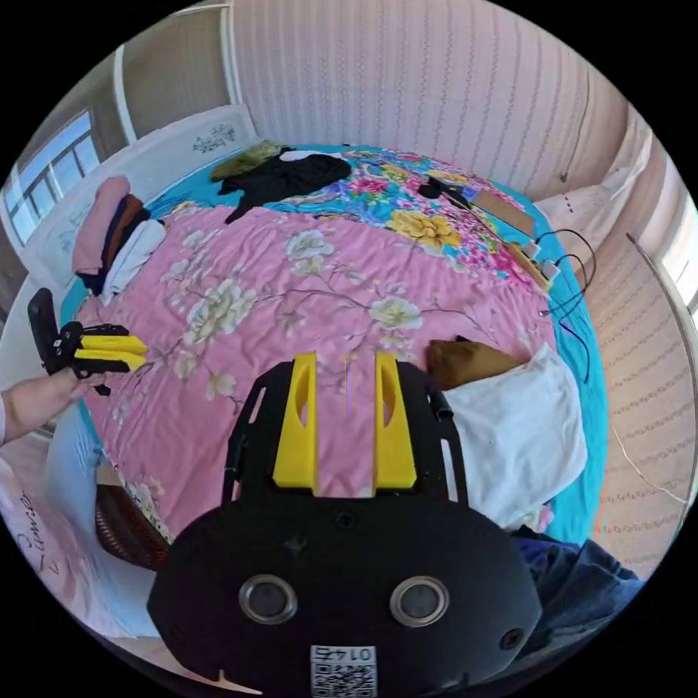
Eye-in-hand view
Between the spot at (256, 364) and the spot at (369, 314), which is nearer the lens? The spot at (256, 364), I think.
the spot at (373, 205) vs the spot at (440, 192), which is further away The spot at (440, 192) is further.
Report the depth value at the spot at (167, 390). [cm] Its depth is about 28.8 cm.
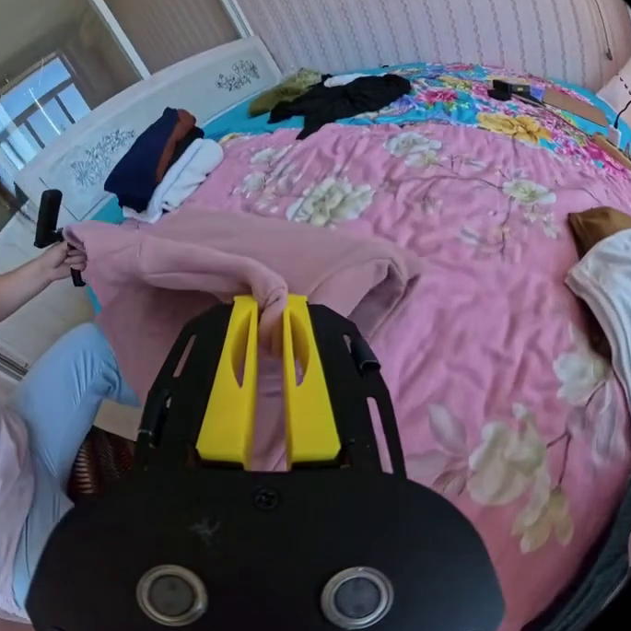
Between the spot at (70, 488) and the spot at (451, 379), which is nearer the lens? The spot at (451, 379), I think.
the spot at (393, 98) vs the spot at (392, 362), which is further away The spot at (393, 98) is further.
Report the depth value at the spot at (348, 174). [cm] Its depth is about 47.8 cm.
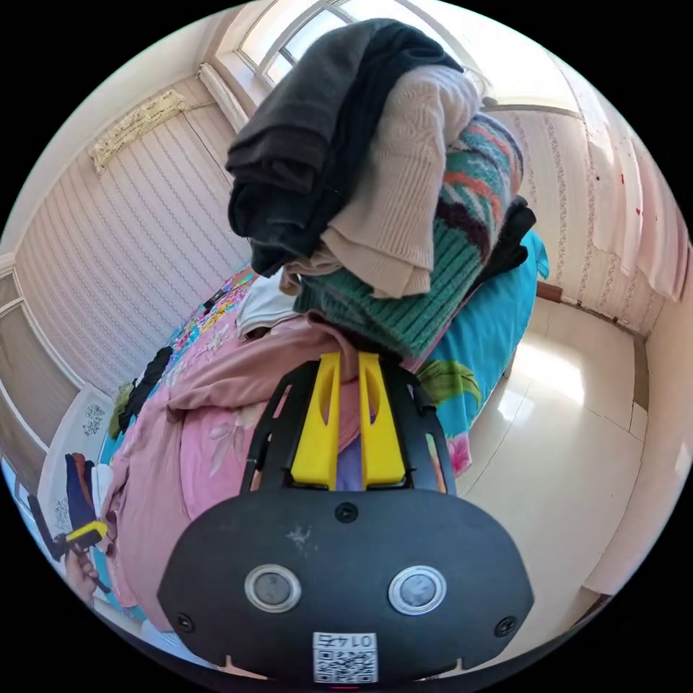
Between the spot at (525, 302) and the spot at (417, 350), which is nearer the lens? The spot at (417, 350), I think.
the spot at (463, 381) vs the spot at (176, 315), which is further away The spot at (176, 315) is further.
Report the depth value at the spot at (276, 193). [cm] Its depth is about 12.3 cm.
